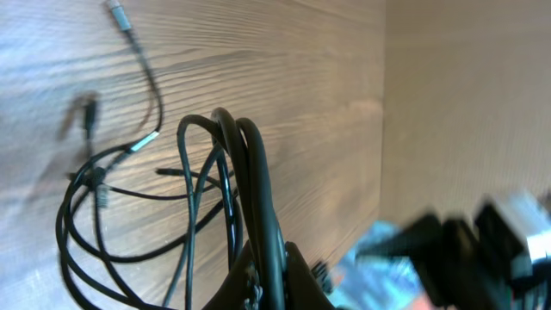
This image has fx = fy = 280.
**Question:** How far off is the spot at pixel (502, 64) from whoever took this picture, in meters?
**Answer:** 0.695 m.

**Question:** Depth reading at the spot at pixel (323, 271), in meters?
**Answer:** 0.671 m.

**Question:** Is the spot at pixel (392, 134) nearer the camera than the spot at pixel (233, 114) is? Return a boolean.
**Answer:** False

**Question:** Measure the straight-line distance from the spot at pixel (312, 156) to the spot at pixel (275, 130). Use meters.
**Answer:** 0.141 m.

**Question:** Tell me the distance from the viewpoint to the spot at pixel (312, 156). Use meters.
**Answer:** 0.606 m.

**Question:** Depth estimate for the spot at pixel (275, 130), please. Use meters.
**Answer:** 0.499 m.

